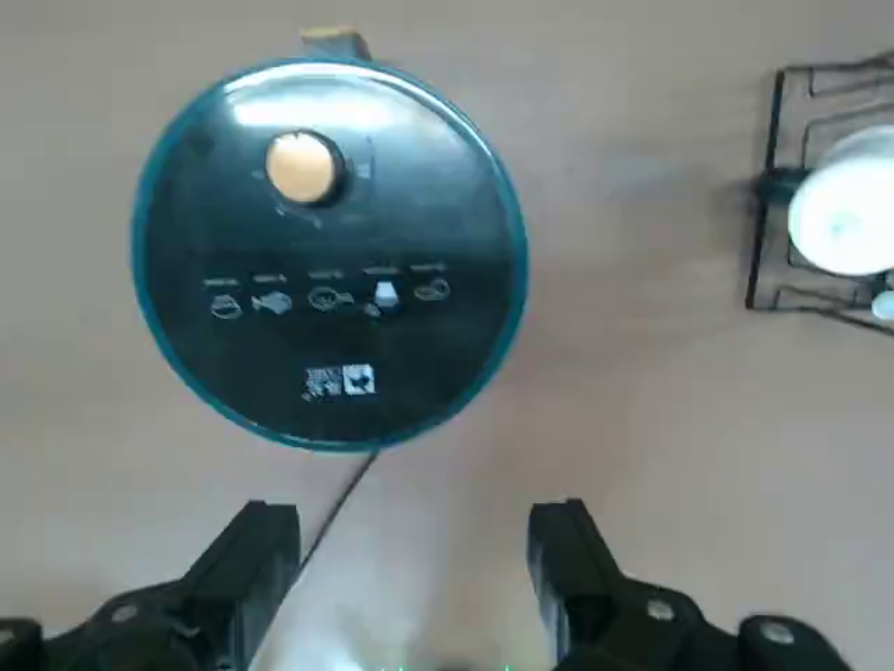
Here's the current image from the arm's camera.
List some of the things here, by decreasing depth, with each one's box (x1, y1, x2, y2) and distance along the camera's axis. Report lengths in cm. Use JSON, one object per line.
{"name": "black wire rack", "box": [745, 50, 894, 337], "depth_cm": 49.8}
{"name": "white cup", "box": [788, 126, 894, 277], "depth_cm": 39.6}
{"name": "dark teal electric pot", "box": [131, 35, 527, 452], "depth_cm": 28.1}

